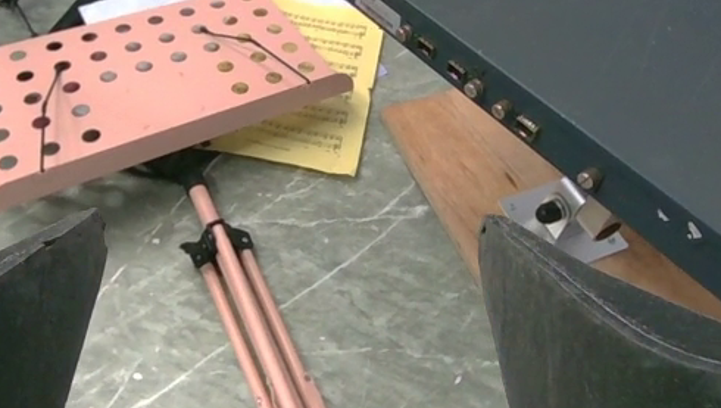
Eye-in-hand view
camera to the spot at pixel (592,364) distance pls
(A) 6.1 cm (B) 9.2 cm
(B)
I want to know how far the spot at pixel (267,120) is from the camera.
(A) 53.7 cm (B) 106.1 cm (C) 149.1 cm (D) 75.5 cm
(D)
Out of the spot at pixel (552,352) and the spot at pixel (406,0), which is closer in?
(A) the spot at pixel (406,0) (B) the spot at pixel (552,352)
(B)
